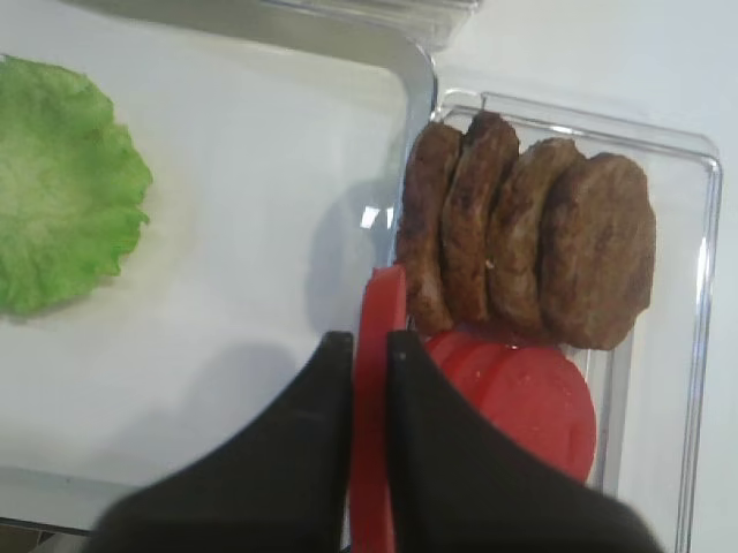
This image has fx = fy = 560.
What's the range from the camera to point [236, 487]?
The estimated depth of point [236, 487] from the camera is 6.0 centimetres.

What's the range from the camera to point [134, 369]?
The estimated depth of point [134, 369] from the camera is 27.4 centimetres.

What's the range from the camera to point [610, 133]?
The estimated depth of point [610, 133] from the camera is 31.2 centimetres.

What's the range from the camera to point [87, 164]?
The estimated depth of point [87, 164] from the camera is 26.4 centimetres.

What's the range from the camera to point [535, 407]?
The estimated depth of point [535, 407] from the camera is 25.7 centimetres.

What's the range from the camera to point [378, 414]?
The estimated depth of point [378, 414] from the camera is 12.0 centimetres.

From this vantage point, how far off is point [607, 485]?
Point [607, 485] lies at roughly 28.9 centimetres from the camera.

